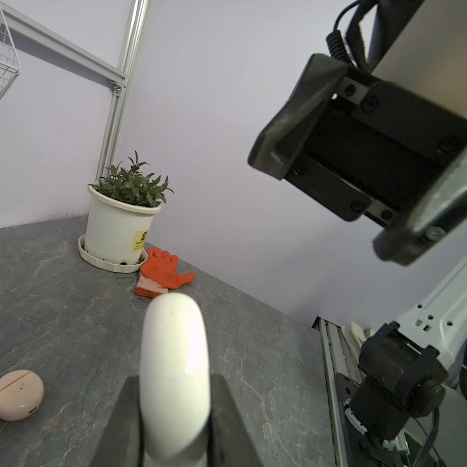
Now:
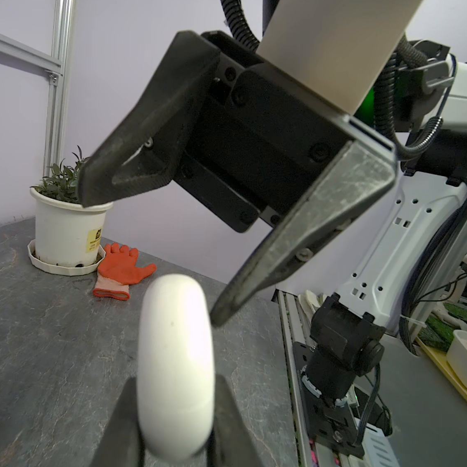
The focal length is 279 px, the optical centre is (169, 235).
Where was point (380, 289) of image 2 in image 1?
[449, 324]
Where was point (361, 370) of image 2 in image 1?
[416, 410]
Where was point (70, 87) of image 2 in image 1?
[131, 98]
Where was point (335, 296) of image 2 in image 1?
[394, 324]
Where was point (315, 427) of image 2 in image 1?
[358, 464]
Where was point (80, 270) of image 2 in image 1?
[124, 267]
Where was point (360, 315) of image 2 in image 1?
[422, 347]
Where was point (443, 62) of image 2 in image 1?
moved
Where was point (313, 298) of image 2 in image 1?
[359, 331]
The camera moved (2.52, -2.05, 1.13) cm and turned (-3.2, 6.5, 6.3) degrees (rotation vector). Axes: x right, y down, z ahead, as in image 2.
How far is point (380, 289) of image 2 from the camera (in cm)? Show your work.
In image 1: (449, 324)
Lens distortion: small, but non-square pixels can throw off triangulation
Depth by eye ≈ 38.0 cm
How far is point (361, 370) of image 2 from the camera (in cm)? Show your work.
In image 1: (416, 410)
Lens distortion: small, but non-square pixels can throw off triangulation
Depth by eye ≈ 38.1 cm
